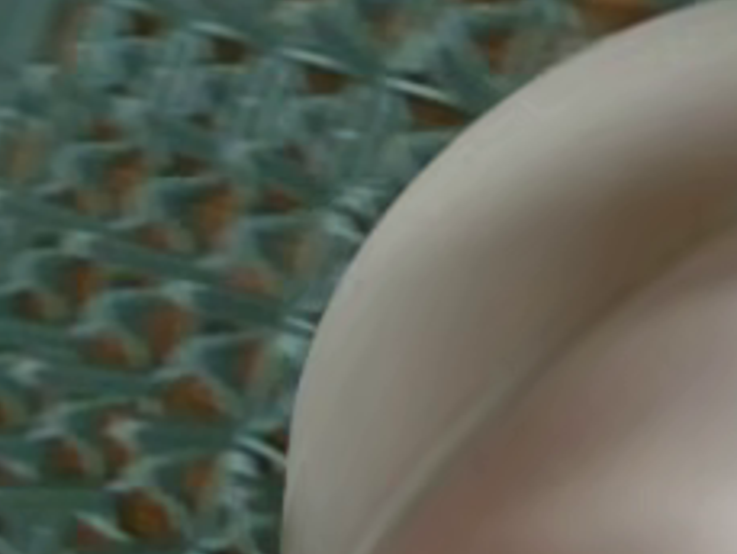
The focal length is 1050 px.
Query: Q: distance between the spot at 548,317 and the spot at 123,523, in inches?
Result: 15.5 in
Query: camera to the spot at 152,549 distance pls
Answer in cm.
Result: 43.3 cm
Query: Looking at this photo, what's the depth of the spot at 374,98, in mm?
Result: 424 mm
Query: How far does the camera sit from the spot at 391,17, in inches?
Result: 16.8 in
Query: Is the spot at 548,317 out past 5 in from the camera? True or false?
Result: false
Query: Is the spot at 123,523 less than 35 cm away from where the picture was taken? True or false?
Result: false
